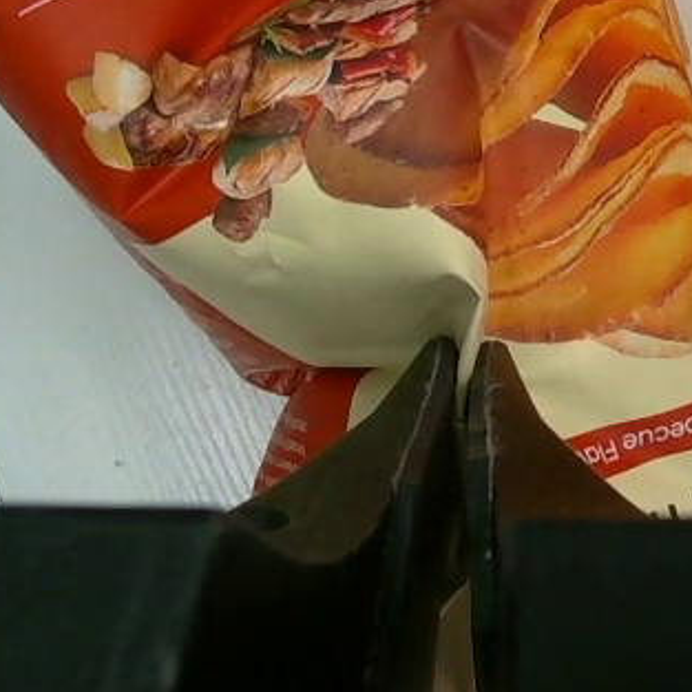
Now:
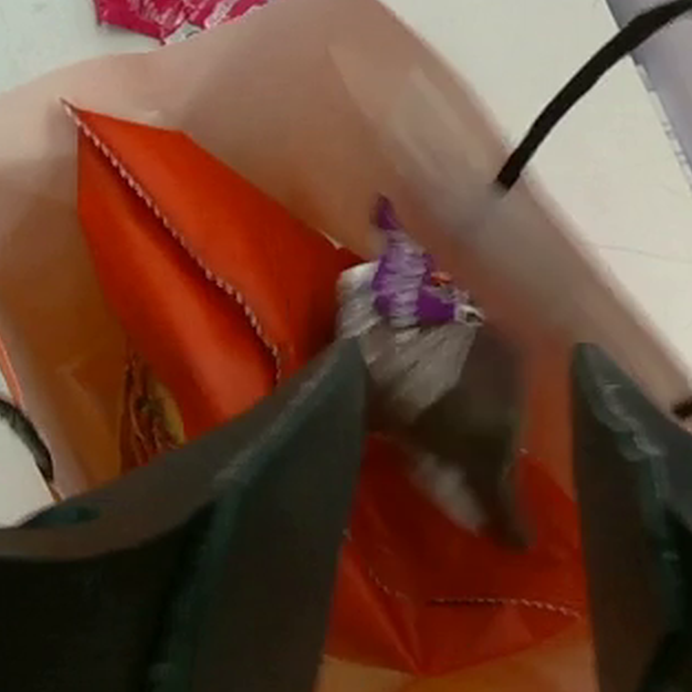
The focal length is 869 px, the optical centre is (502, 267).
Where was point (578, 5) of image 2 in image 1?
out of view
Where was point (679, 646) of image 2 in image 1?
on the gripper
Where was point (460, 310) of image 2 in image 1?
moved
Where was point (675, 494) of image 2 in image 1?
on the gripper
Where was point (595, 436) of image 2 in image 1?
on the gripper
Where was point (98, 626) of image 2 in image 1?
on the gripper
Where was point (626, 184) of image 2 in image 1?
out of view
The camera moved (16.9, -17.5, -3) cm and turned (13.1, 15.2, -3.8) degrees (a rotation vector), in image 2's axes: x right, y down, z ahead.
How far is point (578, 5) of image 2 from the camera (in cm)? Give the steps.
In image 1: out of view, so can't triangulate
Depth ≈ 59.8 cm
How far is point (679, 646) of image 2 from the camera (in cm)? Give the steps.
In image 1: it moves with the camera, so can't triangulate
Depth ≈ 5.9 cm
